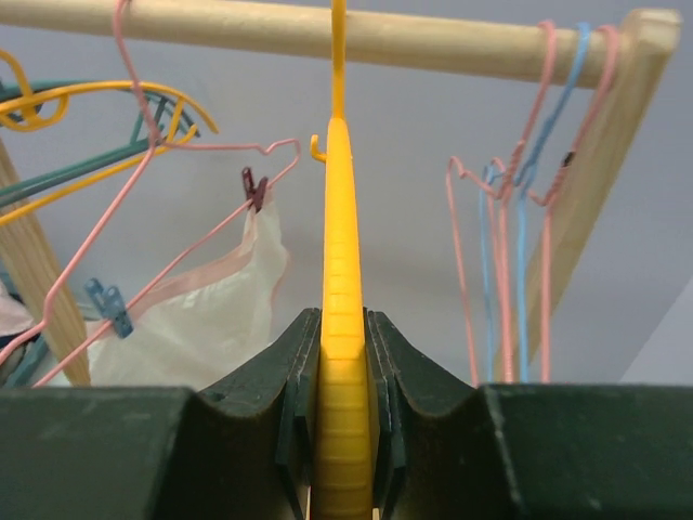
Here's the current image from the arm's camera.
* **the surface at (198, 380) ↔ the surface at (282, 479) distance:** 17 inches
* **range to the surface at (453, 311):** 26 inches
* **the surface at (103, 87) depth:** 14 inches
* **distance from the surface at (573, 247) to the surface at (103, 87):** 15 inches
